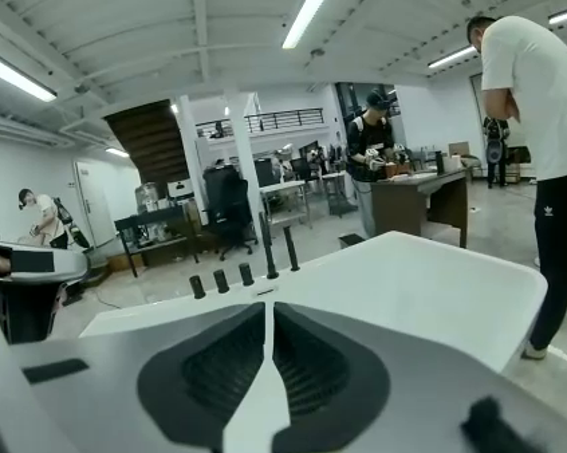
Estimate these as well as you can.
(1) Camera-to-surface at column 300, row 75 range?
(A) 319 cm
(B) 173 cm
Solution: A
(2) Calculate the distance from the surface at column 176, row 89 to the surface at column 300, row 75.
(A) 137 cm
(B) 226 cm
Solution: B
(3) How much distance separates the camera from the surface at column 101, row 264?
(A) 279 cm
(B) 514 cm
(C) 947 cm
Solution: A
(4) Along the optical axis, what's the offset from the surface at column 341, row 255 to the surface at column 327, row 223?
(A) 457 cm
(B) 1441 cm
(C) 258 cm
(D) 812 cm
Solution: C
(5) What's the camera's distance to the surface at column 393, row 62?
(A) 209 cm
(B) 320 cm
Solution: B
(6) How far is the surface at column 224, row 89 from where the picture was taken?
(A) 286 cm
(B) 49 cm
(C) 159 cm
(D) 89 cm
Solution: A
